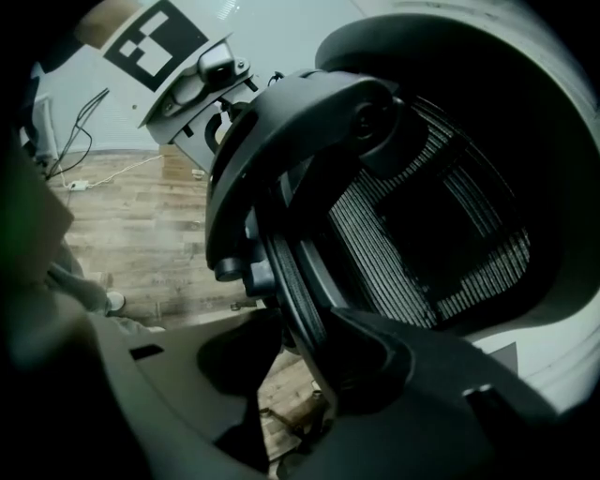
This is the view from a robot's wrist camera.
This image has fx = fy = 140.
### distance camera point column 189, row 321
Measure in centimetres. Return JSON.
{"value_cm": 60.7}

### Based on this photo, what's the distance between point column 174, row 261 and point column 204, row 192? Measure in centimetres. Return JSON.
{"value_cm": 67.3}

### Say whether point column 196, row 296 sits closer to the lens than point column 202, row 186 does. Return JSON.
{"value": true}

